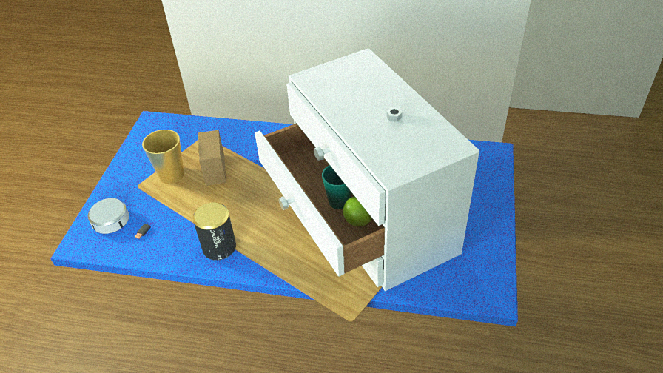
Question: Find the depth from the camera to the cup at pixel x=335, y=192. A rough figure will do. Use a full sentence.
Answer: In this image, the depth of the cup at pixel x=335, y=192 is roughly 1.2m.

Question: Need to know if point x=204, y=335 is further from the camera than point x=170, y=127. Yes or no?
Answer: Yes

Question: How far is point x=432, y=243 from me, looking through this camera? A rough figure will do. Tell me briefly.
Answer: Looking through the camera, point x=432, y=243 is about 1.2m away.

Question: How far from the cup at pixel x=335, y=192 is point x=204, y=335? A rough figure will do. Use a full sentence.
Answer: The 3D distance between point x=204, y=335 and the cup at pixel x=335, y=192 comes to 1.0m.

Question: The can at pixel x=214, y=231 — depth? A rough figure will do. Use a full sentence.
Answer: Looking through the camera, the can at pixel x=214, y=231 is about 1.3m away.

